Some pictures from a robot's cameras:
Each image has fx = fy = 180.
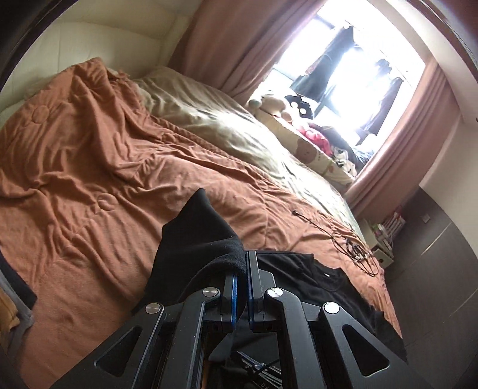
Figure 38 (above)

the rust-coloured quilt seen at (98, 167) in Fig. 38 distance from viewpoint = 33.2 centimetres
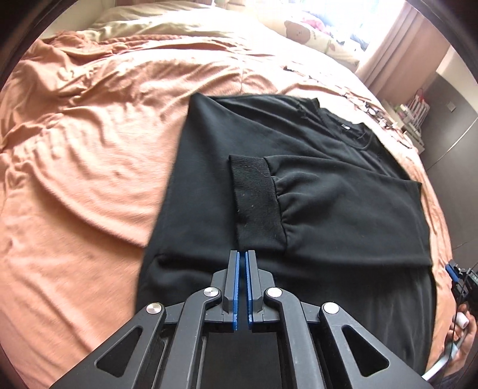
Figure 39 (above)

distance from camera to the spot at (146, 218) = 16.9 centimetres
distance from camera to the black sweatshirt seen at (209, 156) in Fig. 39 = 20.7 centimetres
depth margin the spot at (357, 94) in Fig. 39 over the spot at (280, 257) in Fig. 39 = 35.3 centimetres
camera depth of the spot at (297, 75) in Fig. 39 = 40.7 centimetres
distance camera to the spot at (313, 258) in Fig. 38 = 50.1 centimetres
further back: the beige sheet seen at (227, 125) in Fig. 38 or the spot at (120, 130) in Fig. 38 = The beige sheet seen at (227, 125) in Fig. 38
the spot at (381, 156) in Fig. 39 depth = 33.2 centimetres
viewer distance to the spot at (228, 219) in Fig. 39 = 17.7 centimetres
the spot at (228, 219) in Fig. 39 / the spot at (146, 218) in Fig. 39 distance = 8.4 centimetres
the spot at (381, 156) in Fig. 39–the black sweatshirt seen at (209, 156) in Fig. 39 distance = 39.6 centimetres
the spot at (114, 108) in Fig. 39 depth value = 23.5 centimetres
